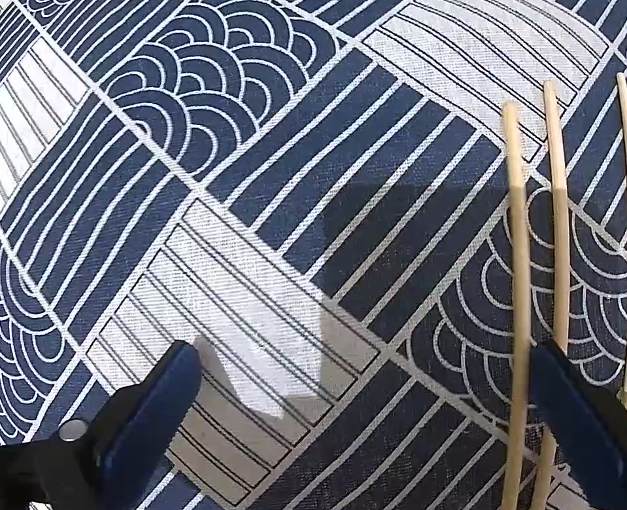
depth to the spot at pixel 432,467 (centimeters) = 10.6
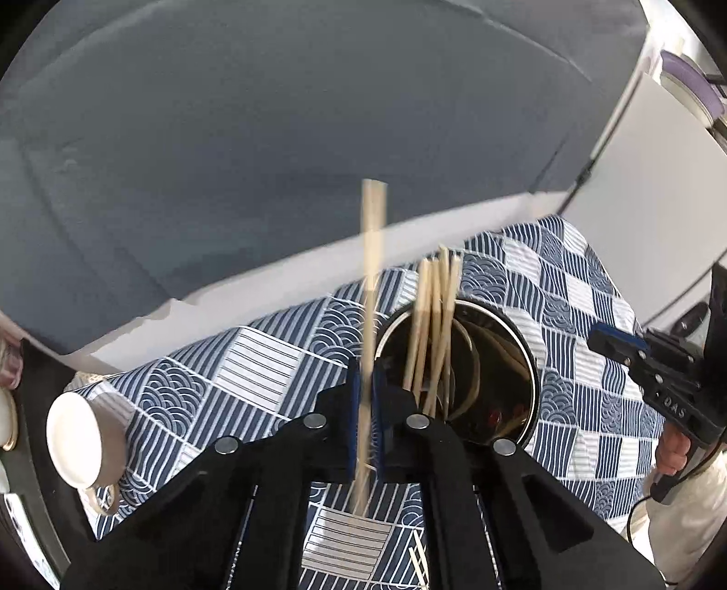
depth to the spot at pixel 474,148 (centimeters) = 32.4
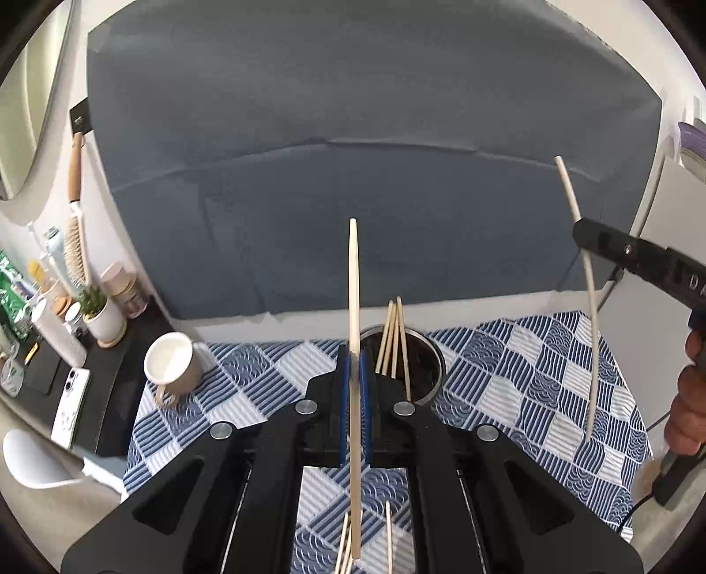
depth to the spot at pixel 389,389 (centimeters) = 8.9
